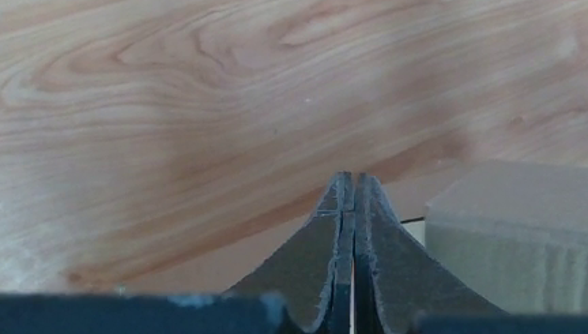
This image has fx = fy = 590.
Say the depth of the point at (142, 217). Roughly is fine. Approximately 31 cm.
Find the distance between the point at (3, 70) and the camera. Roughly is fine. Close to 29 cm.
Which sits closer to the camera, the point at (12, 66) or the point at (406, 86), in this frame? The point at (12, 66) is closer.
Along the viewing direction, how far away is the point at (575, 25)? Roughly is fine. 38 cm, roughly.
